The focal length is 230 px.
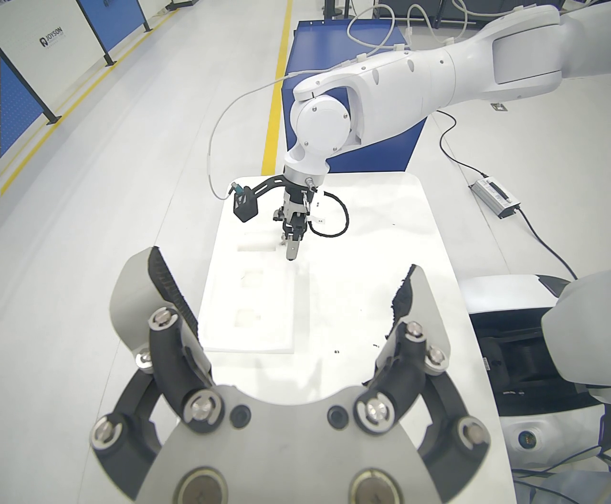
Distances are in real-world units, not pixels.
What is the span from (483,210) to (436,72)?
4.779ft

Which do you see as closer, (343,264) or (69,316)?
(343,264)

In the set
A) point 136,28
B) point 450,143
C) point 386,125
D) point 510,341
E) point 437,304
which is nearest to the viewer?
point 386,125

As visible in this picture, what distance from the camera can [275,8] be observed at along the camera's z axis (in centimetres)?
364.8

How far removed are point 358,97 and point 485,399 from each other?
561mm

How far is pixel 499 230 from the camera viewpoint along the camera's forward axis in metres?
1.274

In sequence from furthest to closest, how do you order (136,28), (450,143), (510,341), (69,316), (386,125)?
1. (136,28)
2. (450,143)
3. (69,316)
4. (510,341)
5. (386,125)

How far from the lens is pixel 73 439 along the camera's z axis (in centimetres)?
87.4

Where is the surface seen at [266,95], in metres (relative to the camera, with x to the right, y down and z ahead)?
(-0.253, -1.561, 2.168)

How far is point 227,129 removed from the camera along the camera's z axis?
75.53 inches

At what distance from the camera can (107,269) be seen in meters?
1.302

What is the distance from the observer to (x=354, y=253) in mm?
576

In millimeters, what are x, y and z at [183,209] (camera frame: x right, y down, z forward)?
(-721, -307, 1492)

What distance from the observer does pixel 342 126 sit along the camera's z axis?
314 mm

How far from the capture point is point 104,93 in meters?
2.531

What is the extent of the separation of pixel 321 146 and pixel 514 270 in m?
1.417

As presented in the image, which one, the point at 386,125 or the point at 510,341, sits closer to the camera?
the point at 386,125

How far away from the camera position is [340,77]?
29.4 centimetres

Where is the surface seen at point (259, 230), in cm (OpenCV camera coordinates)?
(-8.4, -6.4, 58.8)

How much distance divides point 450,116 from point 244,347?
8.032 ft

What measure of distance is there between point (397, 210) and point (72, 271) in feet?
5.863

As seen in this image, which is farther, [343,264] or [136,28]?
[136,28]

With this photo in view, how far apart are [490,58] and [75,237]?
2086 millimetres
